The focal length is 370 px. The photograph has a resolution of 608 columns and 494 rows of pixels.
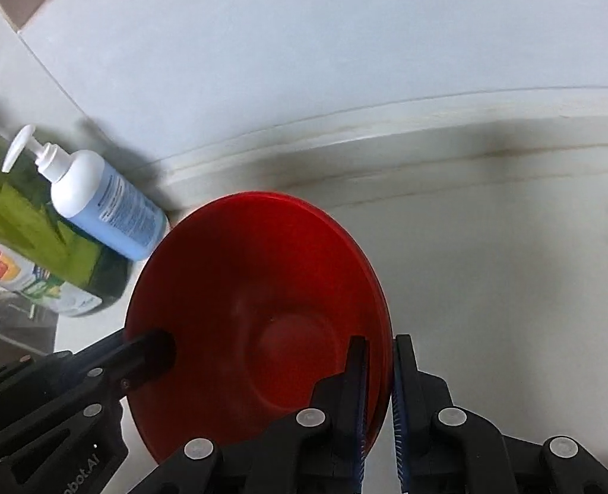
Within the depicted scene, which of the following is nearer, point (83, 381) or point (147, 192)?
point (83, 381)

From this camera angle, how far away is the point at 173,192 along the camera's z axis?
340 millimetres

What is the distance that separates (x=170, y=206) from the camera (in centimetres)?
35.8

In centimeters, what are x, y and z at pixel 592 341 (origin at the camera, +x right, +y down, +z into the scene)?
(19.7, 6.8, 18.9)

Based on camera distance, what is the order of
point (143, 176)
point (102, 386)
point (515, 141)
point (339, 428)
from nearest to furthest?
point (339, 428) < point (102, 386) < point (515, 141) < point (143, 176)

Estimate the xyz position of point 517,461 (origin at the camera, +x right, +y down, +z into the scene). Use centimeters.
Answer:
(4.2, 4.6, 5.7)

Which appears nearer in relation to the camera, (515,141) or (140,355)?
(140,355)

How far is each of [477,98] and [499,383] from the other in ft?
0.687

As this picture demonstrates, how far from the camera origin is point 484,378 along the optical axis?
21.0 centimetres

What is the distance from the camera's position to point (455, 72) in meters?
0.221

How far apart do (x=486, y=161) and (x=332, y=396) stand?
0.262 meters

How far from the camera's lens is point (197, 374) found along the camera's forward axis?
0.527 feet

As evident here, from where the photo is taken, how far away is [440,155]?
0.283m

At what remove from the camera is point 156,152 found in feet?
1.006

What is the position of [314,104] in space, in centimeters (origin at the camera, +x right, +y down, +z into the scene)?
(0.5, -10.6, 26.0)

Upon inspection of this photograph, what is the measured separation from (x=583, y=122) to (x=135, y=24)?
34.7cm

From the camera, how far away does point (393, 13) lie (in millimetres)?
186

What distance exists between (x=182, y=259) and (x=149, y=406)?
0.066 m

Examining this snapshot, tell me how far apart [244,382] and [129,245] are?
0.209m

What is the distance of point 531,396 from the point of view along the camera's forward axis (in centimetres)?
19.2

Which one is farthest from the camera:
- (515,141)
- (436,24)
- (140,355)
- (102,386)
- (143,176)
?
(143,176)

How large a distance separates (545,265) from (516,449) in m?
0.212

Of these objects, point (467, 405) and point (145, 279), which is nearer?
point (145, 279)
